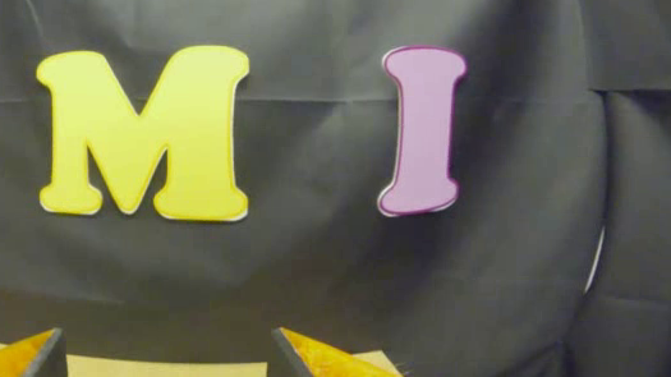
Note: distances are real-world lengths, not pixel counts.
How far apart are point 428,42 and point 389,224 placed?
14.32 inches

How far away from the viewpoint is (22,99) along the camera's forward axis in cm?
51.3

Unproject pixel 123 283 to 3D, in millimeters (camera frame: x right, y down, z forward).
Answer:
(-338, 187, 595)

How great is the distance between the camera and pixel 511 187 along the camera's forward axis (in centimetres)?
75.4

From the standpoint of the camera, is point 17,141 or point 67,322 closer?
point 17,141

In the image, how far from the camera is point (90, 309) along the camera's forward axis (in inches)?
23.30

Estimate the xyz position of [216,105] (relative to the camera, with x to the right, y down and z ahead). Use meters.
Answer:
(-0.181, -0.147, 0.603)

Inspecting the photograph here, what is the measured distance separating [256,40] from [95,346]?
27.49 inches

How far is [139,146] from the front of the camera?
0.576m

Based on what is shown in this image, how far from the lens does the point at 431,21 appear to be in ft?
2.269

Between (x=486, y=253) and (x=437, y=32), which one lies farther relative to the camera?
(x=486, y=253)

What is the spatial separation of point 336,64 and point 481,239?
45.6 cm

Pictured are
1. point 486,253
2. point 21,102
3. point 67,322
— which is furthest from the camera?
point 486,253

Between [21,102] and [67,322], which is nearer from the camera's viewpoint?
[21,102]

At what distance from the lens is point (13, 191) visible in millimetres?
521

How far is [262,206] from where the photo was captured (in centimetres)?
64.1

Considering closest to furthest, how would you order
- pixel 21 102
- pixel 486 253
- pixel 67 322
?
1. pixel 21 102
2. pixel 67 322
3. pixel 486 253

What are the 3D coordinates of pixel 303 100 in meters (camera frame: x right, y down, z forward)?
(-0.047, -0.158, 0.643)

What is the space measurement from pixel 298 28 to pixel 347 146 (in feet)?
0.765

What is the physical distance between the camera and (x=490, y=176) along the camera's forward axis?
74.2cm

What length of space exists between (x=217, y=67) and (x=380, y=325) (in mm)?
631

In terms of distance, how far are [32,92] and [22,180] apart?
176mm

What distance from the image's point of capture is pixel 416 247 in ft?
2.416
